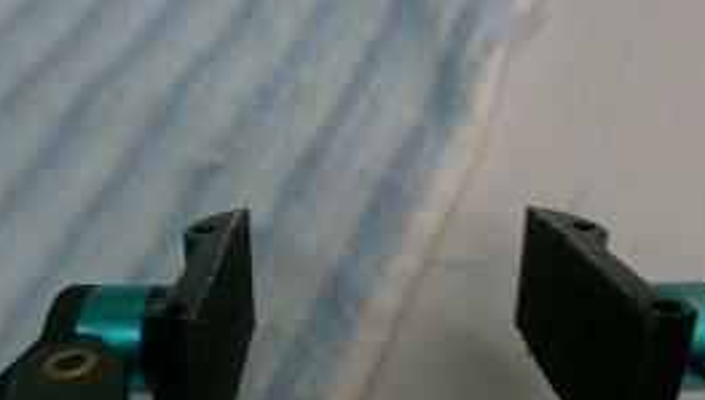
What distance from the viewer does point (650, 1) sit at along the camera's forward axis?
152 mm

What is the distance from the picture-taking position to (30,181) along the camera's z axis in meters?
0.129

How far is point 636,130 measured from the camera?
133mm

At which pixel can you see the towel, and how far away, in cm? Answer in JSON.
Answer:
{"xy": [30, 87], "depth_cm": 14.2}

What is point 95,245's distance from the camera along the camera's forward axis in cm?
12.1

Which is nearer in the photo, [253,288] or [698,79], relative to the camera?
[253,288]

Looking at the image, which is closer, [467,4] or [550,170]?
[550,170]

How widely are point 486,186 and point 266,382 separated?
0.061 metres

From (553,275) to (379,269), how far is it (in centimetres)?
4.1

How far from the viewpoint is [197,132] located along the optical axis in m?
0.135

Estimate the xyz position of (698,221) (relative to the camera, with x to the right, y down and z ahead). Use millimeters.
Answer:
(71, 5, 122)

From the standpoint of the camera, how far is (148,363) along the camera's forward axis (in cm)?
6.9

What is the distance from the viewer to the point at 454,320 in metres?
0.112

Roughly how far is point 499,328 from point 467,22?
7.9 centimetres

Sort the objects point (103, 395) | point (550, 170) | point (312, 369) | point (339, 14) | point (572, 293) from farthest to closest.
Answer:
1. point (339, 14)
2. point (550, 170)
3. point (312, 369)
4. point (572, 293)
5. point (103, 395)

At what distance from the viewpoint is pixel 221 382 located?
0.250 feet

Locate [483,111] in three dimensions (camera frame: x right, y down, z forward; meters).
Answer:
(0.030, -0.020, 0.137)

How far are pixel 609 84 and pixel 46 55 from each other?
0.455 feet
